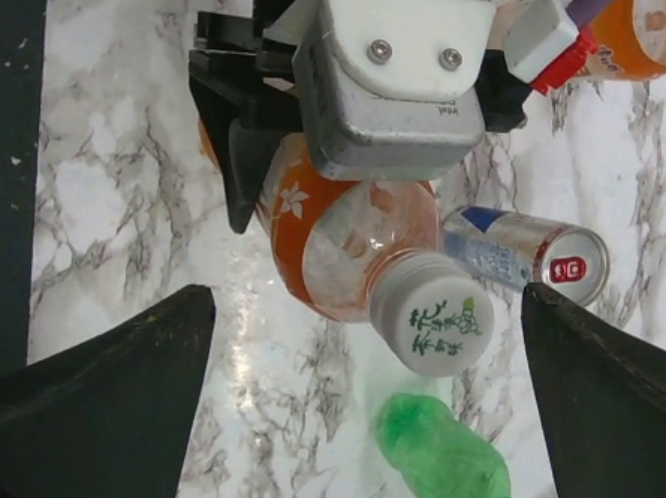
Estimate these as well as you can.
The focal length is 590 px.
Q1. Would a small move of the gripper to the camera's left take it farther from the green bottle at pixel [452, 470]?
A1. Yes.

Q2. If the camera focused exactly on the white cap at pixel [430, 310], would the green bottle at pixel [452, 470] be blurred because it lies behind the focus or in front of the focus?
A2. Behind the focus.

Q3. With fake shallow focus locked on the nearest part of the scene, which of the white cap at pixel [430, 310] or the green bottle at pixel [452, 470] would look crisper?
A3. The white cap.

